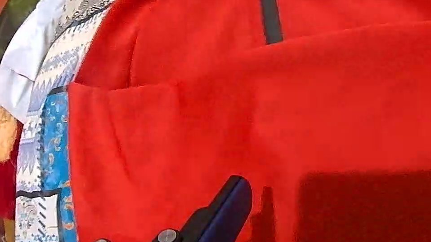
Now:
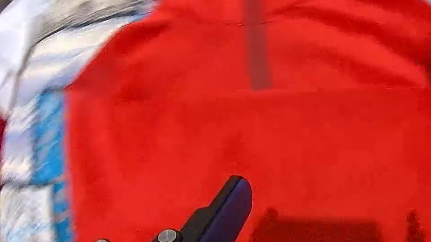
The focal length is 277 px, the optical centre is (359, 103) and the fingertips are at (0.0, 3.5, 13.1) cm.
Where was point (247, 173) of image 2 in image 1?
[260, 155]
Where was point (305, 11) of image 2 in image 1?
out of view
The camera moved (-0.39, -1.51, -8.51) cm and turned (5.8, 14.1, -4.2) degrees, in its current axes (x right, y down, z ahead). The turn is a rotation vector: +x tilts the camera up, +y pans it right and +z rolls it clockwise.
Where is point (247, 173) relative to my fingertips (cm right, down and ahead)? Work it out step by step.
Match in image 1: (260, 155)
Lens distortion: large, but it mostly cancels out here
Without the rotation = (260, 155) rotated by (-5.8, -14.1, 4.2) degrees = (164, 183)
Parallax in x = 164 - 247 = -83 px
Pixels from centre = 164 - 359 = -195 px
Depth = (focal length × move right - pixels from centre × move ahead) / parallax = (277 × (-0.39) - (-195) × (-8.51)) / (-83) = (-108.03 - 1659.45) / (-83) = -1767.48 / (-83) = 21.3 cm
Right of the camera ≈ -9.4 cm
Down from the camera ≈ 6.0 cm
From the fingertips = (right, down, depth) - fingertips = (-9.4, 6.0, 21.3) - (0.0, 3.5, 13.1) = (-9.4, 2.5, 8.2) cm
If I closed now, would that point be between the fingertips? no
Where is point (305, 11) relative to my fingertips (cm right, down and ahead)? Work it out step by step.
Match in image 1: out of view, so can't triangulate
Estimated depth ≈ 24.6 cm
Right of the camera ≈ -5.1 cm
Down from the camera ≈ -8.6 cm
From the fingertips = (right, down, depth) - fingertips = (-5.1, -8.6, 24.6) - (0.0, 3.5, 13.1) = (-5.1, -12.1, 11.5) cm
If I closed now, would that point be between the fingertips? no
